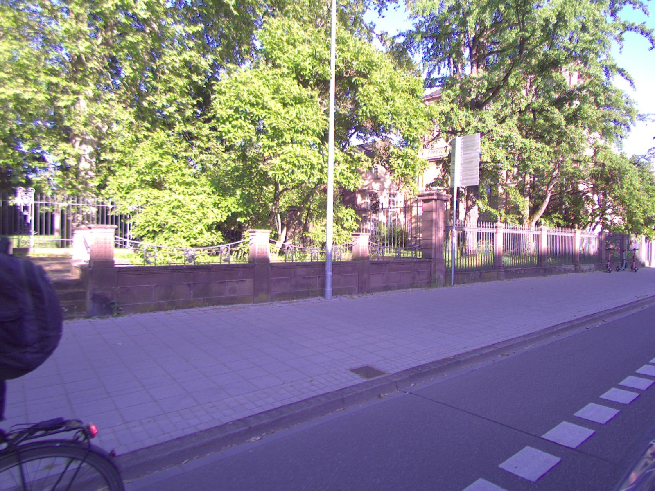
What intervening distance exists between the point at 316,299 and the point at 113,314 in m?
4.01

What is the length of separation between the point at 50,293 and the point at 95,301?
37.2 inches

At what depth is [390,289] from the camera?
11.1 m

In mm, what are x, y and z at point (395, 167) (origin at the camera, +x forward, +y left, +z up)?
(11471, -1941, 2142)

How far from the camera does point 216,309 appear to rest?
764 centimetres

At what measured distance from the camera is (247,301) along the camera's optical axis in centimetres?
853

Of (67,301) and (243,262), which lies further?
(243,262)

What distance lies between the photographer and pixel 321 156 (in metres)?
8.89

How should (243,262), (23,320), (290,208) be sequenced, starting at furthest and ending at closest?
1. (290,208)
2. (243,262)
3. (23,320)

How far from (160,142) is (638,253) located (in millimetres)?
28388

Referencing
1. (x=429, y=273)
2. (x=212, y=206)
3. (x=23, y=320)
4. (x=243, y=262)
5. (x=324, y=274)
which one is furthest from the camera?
(x=429, y=273)

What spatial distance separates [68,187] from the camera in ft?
60.1

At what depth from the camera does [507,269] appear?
49.5ft

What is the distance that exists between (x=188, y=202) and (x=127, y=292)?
3.62 metres

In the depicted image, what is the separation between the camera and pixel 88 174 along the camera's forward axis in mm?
22181

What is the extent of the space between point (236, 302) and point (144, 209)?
3636 mm

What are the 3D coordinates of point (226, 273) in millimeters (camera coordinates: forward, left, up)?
(8193, 2017, -535)

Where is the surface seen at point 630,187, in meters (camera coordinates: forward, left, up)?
(23.27, -17.67, 3.27)

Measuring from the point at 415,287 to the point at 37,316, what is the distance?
8.85 meters

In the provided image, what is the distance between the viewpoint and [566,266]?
18370 mm

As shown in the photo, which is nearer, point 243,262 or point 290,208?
point 243,262

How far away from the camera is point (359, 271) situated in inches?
411

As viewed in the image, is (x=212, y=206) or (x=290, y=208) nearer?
(x=212, y=206)
